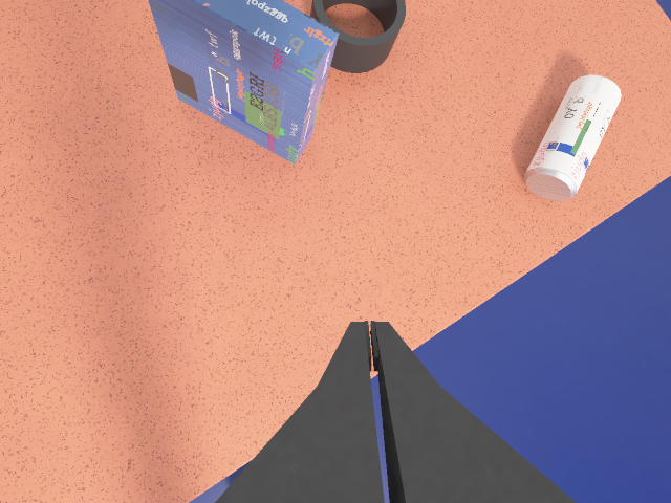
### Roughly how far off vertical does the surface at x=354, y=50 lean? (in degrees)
0

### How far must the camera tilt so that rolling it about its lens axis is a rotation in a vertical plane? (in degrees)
75

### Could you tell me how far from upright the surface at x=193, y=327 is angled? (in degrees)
90

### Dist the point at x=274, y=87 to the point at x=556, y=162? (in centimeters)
28.8

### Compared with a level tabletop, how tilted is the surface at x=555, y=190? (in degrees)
90

